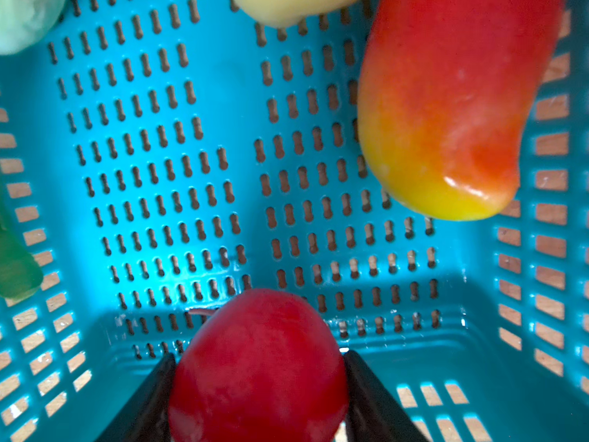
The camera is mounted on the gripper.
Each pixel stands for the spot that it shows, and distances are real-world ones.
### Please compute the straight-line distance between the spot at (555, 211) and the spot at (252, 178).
That's roughly 112 millimeters.

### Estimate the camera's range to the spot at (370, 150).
99 millimeters or so.

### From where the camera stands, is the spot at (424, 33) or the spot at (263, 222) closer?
That would be the spot at (424, 33).

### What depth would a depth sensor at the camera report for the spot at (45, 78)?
111 millimeters.

